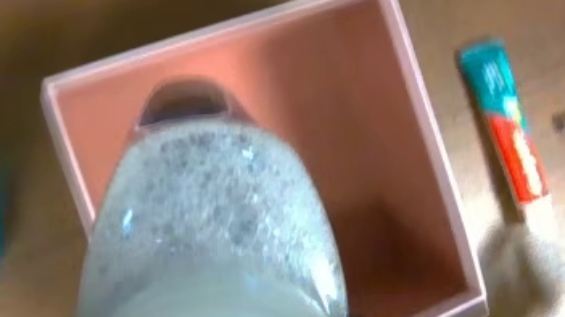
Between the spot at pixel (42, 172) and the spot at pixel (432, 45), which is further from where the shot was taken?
The spot at pixel (432, 45)

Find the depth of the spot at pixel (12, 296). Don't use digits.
Three hundred twenty-three millimetres

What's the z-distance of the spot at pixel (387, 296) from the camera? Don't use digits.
Three hundred forty-five millimetres

